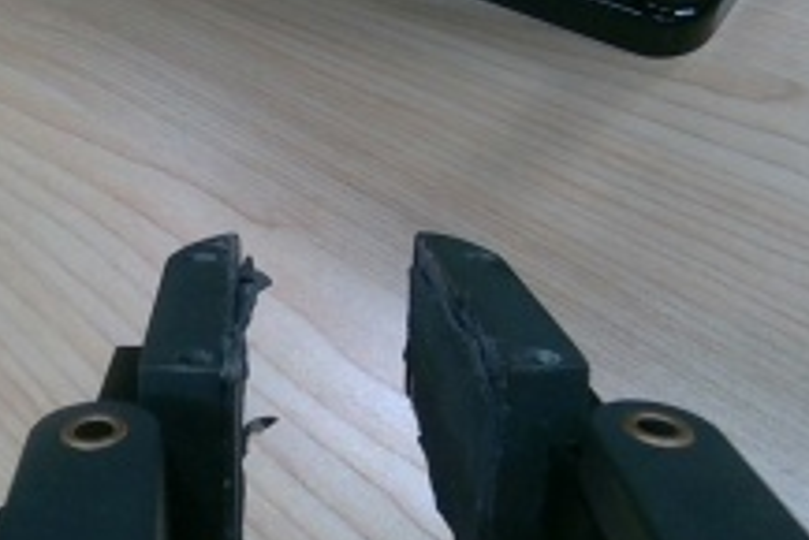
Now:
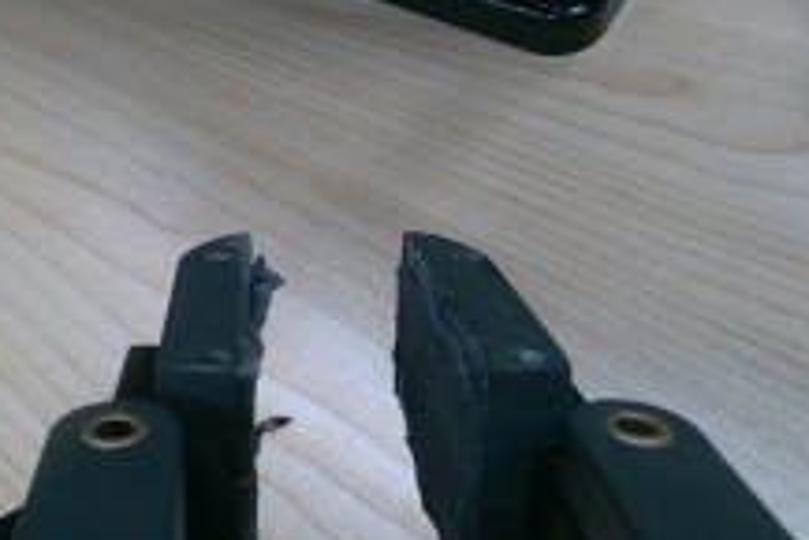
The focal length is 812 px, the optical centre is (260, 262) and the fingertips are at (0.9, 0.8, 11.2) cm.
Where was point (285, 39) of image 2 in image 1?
[378, 33]
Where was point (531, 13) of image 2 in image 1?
[638, 13]
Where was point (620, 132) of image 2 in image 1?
[730, 137]
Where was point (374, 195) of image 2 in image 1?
[473, 194]
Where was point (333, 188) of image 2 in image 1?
[430, 185]
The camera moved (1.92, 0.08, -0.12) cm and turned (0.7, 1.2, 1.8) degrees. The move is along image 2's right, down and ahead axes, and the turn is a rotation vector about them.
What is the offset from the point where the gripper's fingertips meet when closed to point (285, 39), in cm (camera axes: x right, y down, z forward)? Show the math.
Match in image 1: (378, 33)
Lens distortion: small
With the camera's turn undone = (378, 33) rotated by (-0.7, -1.2, -1.8) degrees = (353, 41)
Parallax in x = 353 − 285 = 68 px
Pixels from centre = 353 − 260 = 93 px
Depth = (focal length × move right − pixels from centre × move ahead) / parallax = (812 × 1.92 − 93 × (-0.12)) / 68 = (1559.04 − (-11.16)) / 68 = 1570.2 / 68 = 23.1 cm
Right of the camera = (x − centre x) × depth / focal length = (285 − 260) × 23.1 / 812 = 0.7 cm
Down from the camera = (y − centre y) × depth / focal length = (39 − 262) × 23.1 / 812 = -6.3 cm
From the fingertips = (right, down, depth) − fingertips = (0.7, -6.3, 23.1) − (0.9, 0.8, 11.2) = (-0.2, -7.1, 11.9) cm
Between the fingers? no
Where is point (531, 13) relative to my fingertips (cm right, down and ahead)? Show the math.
Match in image 1: (638, 13)
Lens distortion: small
With the camera's turn undone = (638, 13) rotated by (-0.7, -1.2, -1.8) degrees = (608, 15)
Parallax in x = 608 − 531 = 77 px
Pixels from centre = 608 − 260 = 348 px
Depth = (focal length × move right − pixels from centre × move ahead) / parallax = (812 × 1.92 − 348 × (-0.12)) / 77 = (1559.04 − (-41.76)) / 77 = 1600.8 / 77 = 20.8 cm
Right of the camera = (x − centre x) × depth / focal length = (531 − 260) × 20.8 / 812 = 6.9 cm
Down from the camera = (y − centre y) × depth / focal length = (13 − 262) × 20.8 / 812 = -6.4 cm
From the fingertips = (right, down, depth) − fingertips = (6.9, -6.4, 20.8) − (0.9, 0.8, 11.2) = (6.0, -7.2, 9.6) cm
Between the fingers? no
